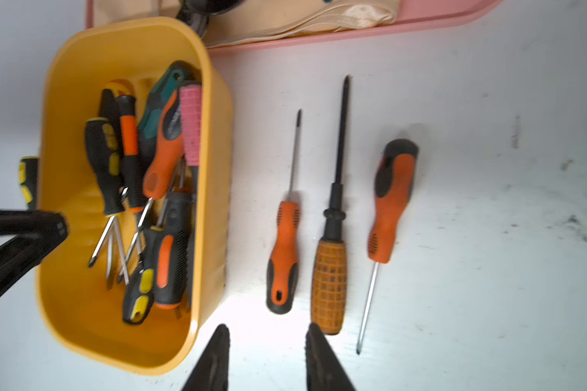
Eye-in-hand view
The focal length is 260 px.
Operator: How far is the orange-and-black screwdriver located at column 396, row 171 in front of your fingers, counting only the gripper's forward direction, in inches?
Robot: 4.0 inches along the approach axis.
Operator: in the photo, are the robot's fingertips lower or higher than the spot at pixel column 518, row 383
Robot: In the photo, the robot's fingertips appear higher than the spot at pixel column 518, row 383.
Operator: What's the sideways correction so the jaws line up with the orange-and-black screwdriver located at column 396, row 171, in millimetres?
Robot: 90 millimetres to the right, roughly.
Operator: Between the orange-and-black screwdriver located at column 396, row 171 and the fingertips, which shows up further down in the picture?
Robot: The fingertips are further down in the picture.
